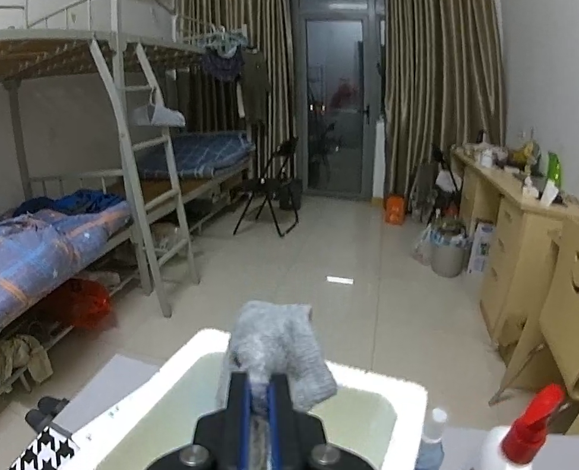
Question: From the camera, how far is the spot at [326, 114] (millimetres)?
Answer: 3635 mm

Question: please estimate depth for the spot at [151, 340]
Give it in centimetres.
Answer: 162.5 cm

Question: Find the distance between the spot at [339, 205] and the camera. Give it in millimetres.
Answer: 3667 mm

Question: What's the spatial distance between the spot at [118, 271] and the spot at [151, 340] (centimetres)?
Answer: 65.8 cm

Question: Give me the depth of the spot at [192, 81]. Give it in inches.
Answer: 141.2 in

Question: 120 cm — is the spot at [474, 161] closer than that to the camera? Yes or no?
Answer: no

